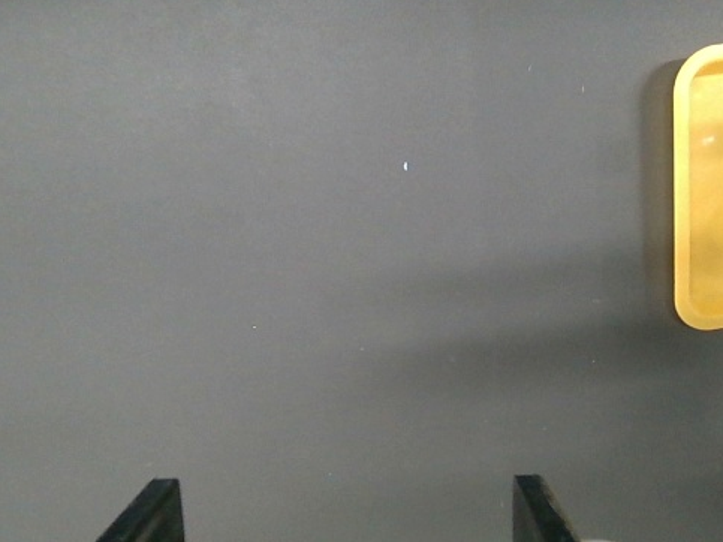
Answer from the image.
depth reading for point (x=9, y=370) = 23.8 inches.
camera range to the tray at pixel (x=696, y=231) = 21.9 inches.
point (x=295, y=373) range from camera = 23.5 inches.
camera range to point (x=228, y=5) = 20.7 inches.
